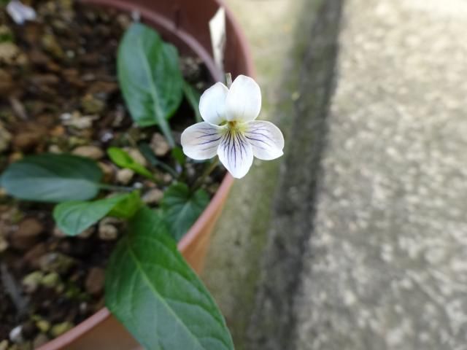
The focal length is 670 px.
The Euclidean distance from the green leaf near (149, 77) to the leaf stem near (205, 173) measures 5.1 cm.
From the viewpoint of this photo, the white violet flower is 14.8 cm away.
As the crow flies, the flower petal near (236, 153) to the small pebble near (56, 262) is 7.2 cm.
The small pebble near (56, 262) and the flower petal near (236, 153) differ in depth, and the closer of them is the flower petal.
From the camera's viewpoint, the farther of the green leaf near (149, 77) and the leaf stem near (205, 173) is the green leaf.
The camera sees the spot at (401, 30) at a depth of 24.8 cm.
From the lens, the spot at (75, 45) is about 22.8 cm away.
